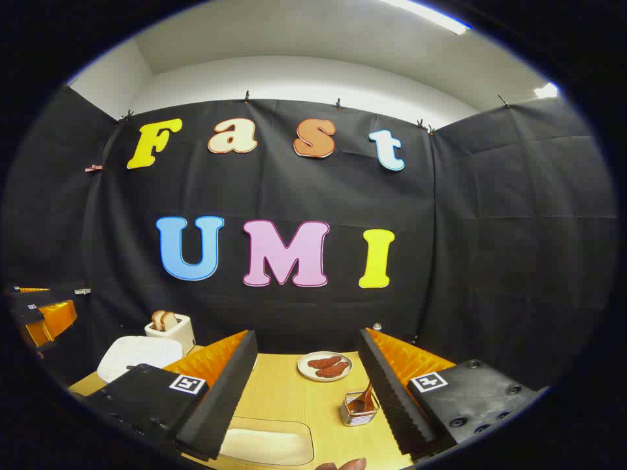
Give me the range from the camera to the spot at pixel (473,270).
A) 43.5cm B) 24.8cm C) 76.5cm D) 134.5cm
C) 76.5cm
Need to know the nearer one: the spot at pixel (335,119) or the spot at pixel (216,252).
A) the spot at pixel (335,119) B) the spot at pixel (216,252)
B) the spot at pixel (216,252)
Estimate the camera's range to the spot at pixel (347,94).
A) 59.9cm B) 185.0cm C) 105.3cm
C) 105.3cm
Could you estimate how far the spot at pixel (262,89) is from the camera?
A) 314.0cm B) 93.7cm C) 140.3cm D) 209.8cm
B) 93.7cm
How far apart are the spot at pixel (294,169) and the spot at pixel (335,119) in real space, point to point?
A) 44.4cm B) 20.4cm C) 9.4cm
A) 44.4cm
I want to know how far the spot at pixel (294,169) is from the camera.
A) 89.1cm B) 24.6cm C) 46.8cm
A) 89.1cm
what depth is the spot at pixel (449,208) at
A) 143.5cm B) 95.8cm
B) 95.8cm
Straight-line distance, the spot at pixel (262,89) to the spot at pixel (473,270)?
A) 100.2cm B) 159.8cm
B) 159.8cm
